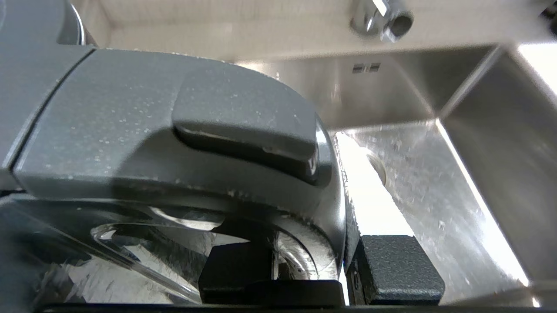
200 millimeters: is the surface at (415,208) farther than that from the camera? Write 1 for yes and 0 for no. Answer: 1
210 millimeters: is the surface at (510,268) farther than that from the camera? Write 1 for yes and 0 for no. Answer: 1
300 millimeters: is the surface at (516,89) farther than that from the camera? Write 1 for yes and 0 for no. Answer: 1
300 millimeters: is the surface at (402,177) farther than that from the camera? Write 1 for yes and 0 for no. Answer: 1
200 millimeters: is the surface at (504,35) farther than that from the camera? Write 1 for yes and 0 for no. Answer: 1
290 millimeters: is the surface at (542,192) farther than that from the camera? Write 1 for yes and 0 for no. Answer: 1
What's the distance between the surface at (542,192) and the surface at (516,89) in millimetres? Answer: About 168 millimeters
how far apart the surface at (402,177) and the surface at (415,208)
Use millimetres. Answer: About 65 millimeters
